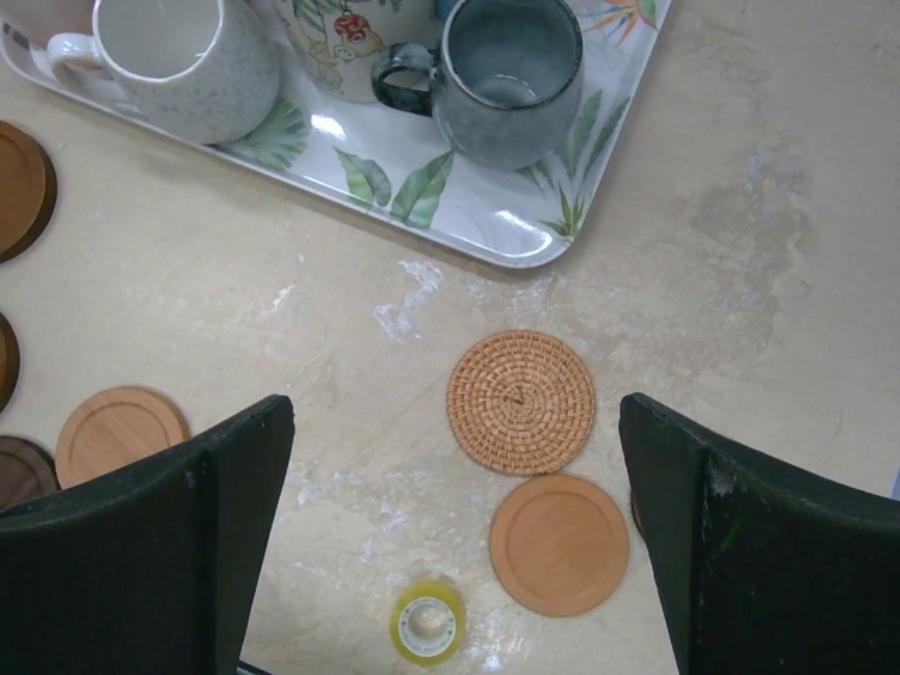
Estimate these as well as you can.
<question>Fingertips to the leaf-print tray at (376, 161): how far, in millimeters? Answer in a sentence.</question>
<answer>Measured at the fingertips, my distance to the leaf-print tray at (376, 161) is 290 millimeters.</answer>
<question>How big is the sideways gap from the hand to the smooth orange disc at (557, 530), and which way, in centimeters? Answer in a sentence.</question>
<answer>With respect to the gripper tips, the lateral displacement of the smooth orange disc at (557, 530) is 6.6 centimeters to the right.</answer>
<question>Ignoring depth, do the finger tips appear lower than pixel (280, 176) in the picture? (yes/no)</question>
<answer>Yes.</answer>
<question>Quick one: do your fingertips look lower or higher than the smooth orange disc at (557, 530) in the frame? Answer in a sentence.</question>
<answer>In the frame, the fingertips appear higher than the smooth orange disc at (557, 530).</answer>
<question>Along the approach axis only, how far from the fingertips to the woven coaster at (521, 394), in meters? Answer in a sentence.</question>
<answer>For the fingertips to be even with the woven coaster at (521, 394), the arm must advance 0.127 meters.</answer>
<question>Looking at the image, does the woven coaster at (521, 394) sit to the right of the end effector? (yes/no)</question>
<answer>Yes.</answer>
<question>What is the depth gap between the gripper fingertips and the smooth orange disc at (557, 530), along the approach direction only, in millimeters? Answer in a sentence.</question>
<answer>The approach depth from the fingertips to the smooth orange disc at (557, 530) is about 50 millimeters.</answer>
